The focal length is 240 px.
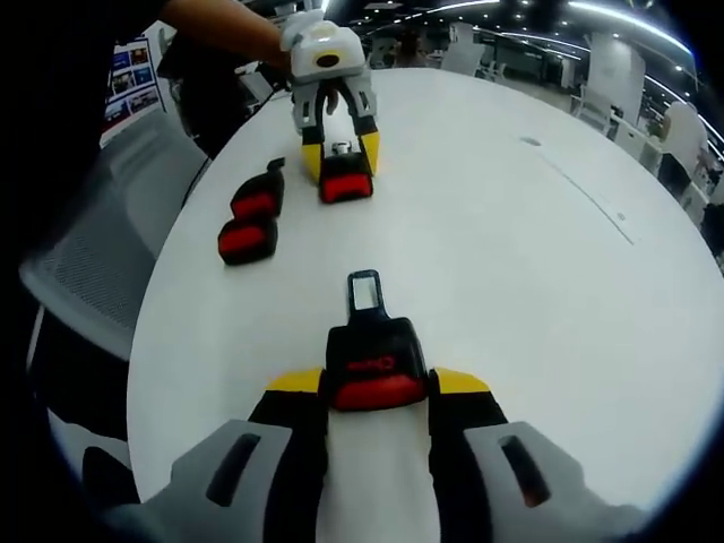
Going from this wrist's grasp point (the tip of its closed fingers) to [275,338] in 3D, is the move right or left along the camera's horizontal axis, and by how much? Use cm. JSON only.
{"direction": "left", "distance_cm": 6.7}

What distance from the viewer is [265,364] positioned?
13.6cm

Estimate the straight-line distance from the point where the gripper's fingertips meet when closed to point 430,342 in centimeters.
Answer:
4.0

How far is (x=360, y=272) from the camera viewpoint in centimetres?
16.7

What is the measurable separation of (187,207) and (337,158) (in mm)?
268

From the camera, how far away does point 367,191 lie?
22.3cm

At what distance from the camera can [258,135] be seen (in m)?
0.47

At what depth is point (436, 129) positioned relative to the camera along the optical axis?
0.36 m

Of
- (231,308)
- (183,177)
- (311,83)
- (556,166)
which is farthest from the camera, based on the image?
(183,177)

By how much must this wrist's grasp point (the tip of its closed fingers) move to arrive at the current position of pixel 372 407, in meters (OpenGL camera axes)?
(-0.002, -0.006, 0.021)

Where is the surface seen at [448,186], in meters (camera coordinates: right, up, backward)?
(0.087, 0.091, -0.240)

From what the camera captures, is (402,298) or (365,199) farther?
(365,199)

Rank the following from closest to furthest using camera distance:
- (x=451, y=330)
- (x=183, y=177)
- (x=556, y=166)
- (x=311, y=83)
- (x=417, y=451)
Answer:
(x=417, y=451) → (x=451, y=330) → (x=311, y=83) → (x=556, y=166) → (x=183, y=177)

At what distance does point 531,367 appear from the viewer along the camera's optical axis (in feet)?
0.38

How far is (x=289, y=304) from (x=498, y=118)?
57.9 centimetres

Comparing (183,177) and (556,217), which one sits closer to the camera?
(556,217)

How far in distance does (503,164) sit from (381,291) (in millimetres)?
266

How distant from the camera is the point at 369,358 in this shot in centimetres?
11.2

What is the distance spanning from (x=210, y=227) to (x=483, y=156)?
0.38 meters

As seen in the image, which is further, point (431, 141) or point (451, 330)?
point (431, 141)

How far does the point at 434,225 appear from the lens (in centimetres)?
20.1

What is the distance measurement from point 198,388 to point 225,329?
52 mm

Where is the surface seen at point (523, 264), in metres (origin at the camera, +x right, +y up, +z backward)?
(0.125, 0.005, -0.166)

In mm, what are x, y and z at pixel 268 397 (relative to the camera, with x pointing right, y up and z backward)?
(-38, -49, -76)

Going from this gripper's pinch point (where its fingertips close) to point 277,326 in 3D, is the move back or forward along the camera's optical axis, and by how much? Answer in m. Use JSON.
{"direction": "forward", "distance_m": 0.029}

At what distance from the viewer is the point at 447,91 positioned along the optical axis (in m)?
0.59

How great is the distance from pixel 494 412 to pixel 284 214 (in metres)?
0.24
